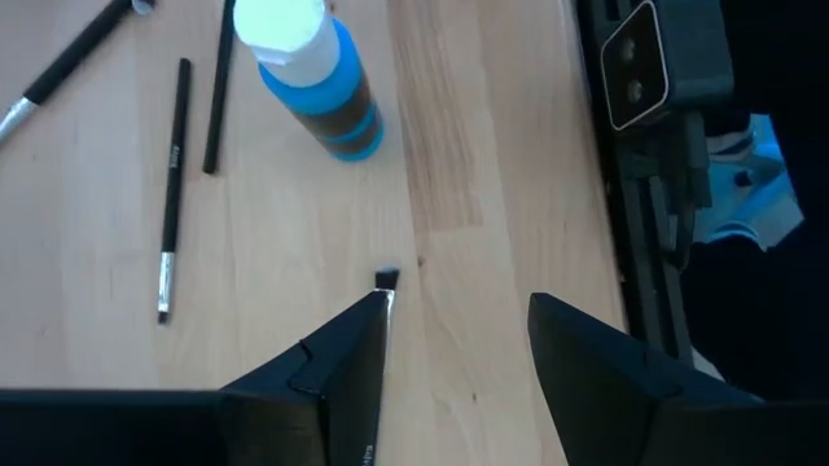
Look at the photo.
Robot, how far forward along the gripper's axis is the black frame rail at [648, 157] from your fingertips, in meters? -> around 0.102 meters
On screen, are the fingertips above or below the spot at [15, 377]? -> above
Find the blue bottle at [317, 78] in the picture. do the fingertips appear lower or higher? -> lower
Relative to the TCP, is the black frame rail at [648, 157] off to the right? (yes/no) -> yes
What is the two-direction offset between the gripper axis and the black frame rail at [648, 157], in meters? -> 0.098 meters to the right, 0.024 meters up
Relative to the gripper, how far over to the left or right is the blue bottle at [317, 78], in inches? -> 1.7 inches to the left
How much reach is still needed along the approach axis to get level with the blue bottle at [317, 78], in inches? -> around 1.8 inches
